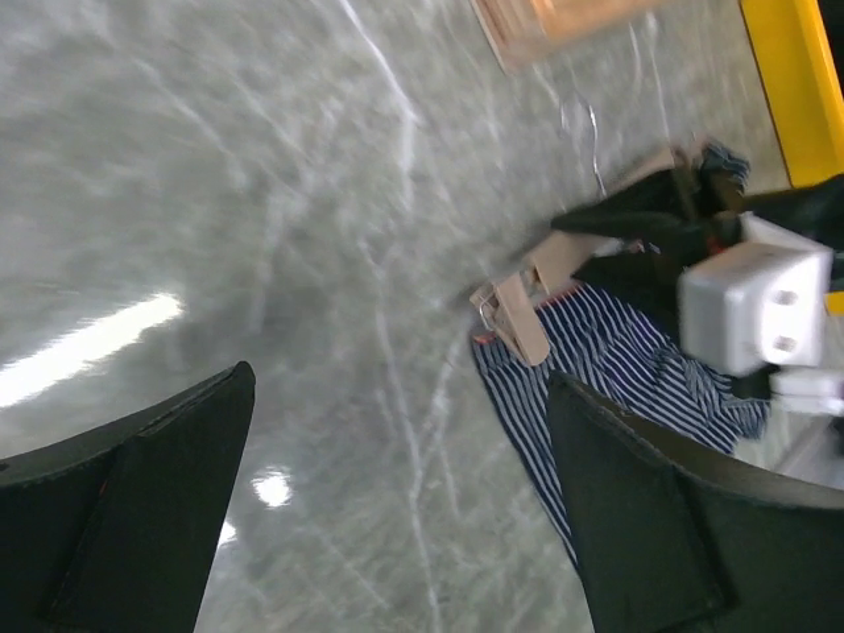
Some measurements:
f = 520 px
| the striped cloth located at (x=604, y=343) L/R | right |
| the striped cloth located at (x=604, y=343) depth (from camera) | 40 centimetres |
